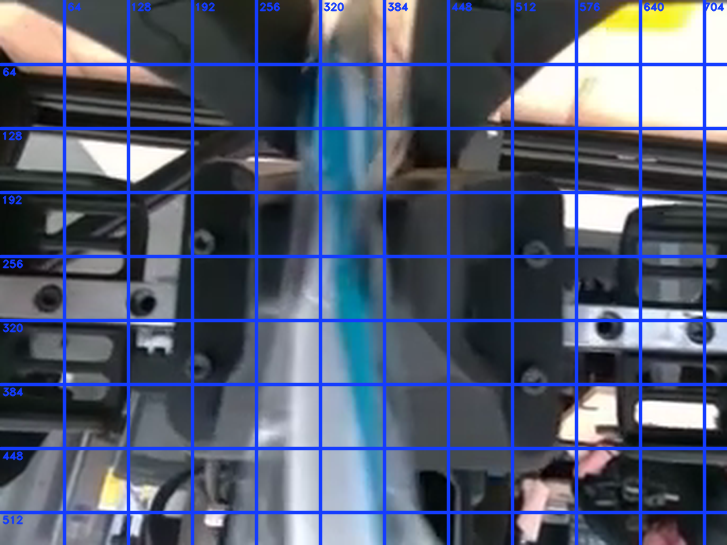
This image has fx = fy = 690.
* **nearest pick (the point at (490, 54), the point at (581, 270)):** The point at (490, 54)
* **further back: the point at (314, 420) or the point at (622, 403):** The point at (622, 403)
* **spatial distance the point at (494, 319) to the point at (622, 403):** 47 millimeters
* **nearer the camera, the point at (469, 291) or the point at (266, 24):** The point at (266, 24)
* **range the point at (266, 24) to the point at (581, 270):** 102 millimeters
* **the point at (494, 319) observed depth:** 133 millimeters
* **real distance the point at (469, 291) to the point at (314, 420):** 66 millimeters
